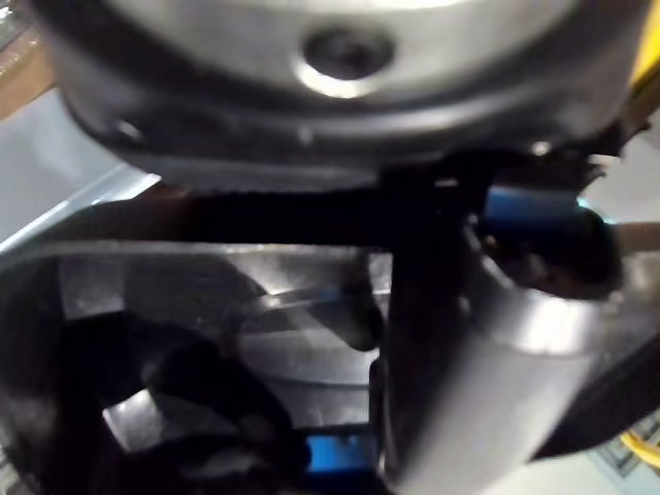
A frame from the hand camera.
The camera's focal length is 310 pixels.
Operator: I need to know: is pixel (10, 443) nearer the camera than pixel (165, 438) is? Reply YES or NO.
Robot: YES
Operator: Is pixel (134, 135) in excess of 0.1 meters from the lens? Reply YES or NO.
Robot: NO
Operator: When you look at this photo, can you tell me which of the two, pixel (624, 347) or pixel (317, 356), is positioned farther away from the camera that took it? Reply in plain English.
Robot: In terms of distance to the camera, between pixel (624, 347) and pixel (317, 356) the larger belongs to pixel (624, 347).
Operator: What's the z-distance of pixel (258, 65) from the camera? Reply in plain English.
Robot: Seen from the camera, pixel (258, 65) lies at a depth of 0.044 meters.
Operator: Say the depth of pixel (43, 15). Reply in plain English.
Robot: Seen from the camera, pixel (43, 15) lies at a depth of 0.044 meters.
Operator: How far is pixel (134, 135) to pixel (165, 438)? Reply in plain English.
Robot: Measured in 3D, the distance from pixel (134, 135) to pixel (165, 438) is 0.132 meters.
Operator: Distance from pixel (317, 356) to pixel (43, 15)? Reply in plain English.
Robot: The distance from pixel (43, 15) to pixel (317, 356) is 0.113 meters.
